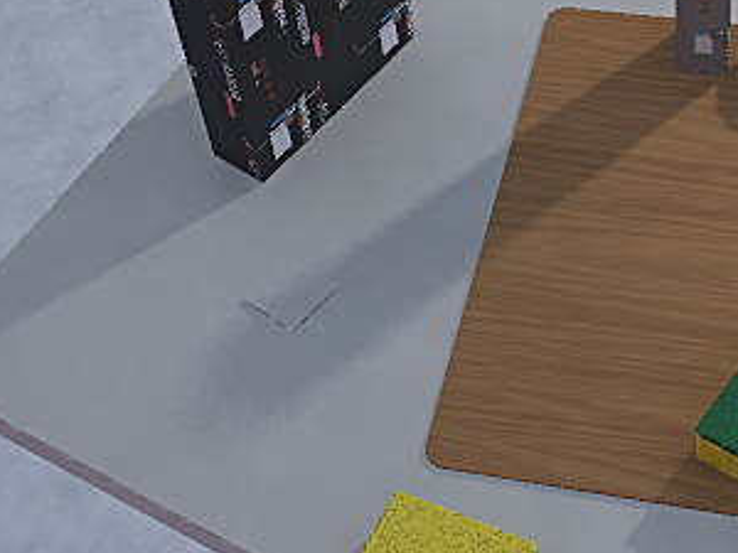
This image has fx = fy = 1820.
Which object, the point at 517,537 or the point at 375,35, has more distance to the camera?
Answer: The point at 375,35.
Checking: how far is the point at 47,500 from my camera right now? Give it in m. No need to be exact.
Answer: 2.4 m.
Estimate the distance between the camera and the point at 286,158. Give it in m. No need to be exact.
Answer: 1.4 m.
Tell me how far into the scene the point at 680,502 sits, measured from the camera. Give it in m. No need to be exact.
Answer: 1.2 m.
